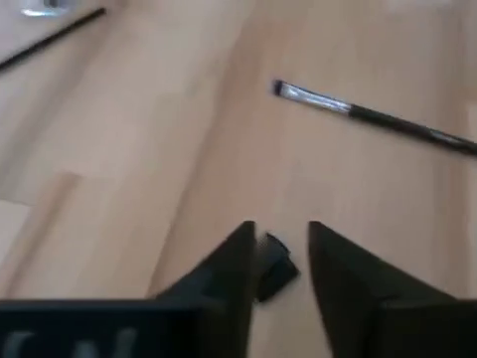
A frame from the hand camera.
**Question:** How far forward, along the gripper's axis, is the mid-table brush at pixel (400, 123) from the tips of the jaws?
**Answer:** Around 8.3 centimetres.

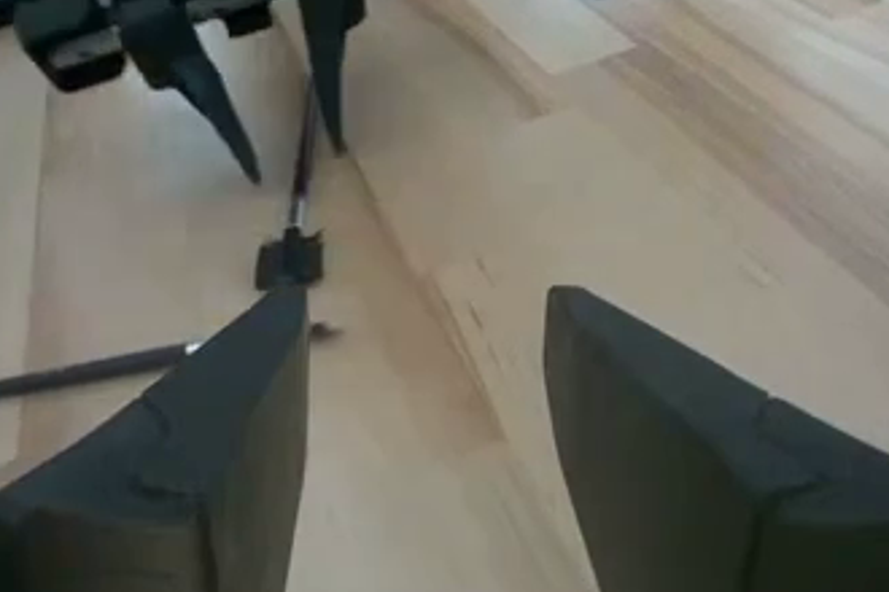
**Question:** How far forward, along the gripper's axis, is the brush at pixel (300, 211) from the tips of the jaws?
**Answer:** Around 21.9 centimetres.

